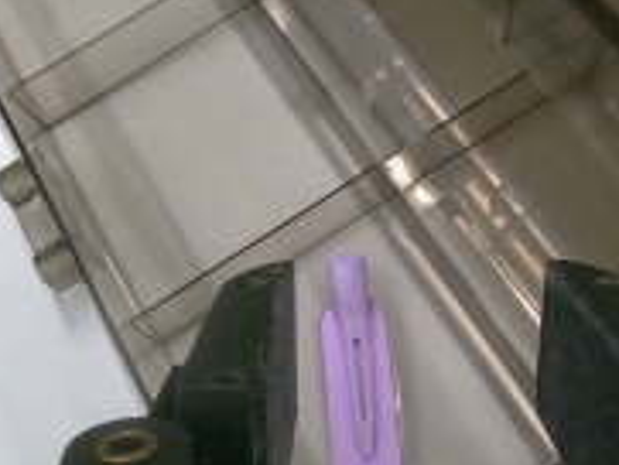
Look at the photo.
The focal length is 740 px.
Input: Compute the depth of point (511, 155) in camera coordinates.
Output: 178 mm
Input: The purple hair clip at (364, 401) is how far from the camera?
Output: 158 mm
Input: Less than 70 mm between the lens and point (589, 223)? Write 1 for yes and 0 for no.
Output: 0
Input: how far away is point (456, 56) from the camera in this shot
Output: 191 mm
